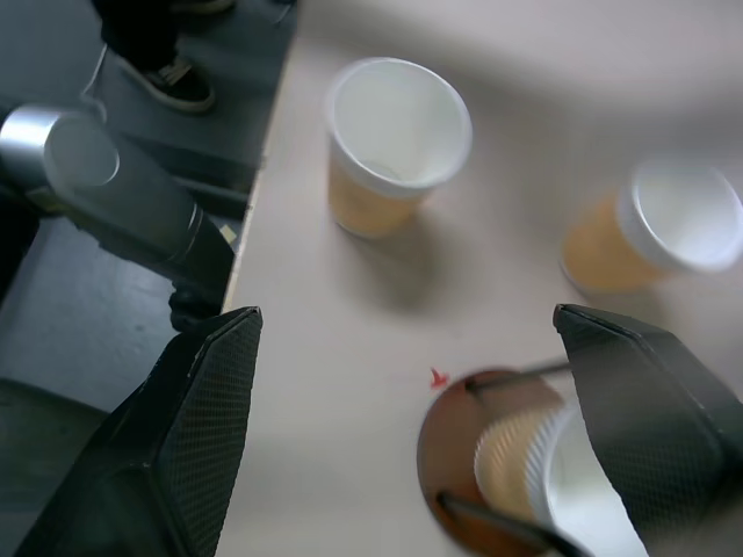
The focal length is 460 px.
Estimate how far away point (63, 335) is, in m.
0.898
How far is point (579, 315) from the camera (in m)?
0.094
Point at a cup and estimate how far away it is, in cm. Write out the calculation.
Location: (398, 121)
Edges: (331, 147), (469, 147)
Size in the image = 469 - 331 = 138 px
Physical size ≈ 7.1 cm
Depth = focal length · physical size / size in the image = 460 · 7.1 / 138 = 23.7 cm
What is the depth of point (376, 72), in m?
0.240
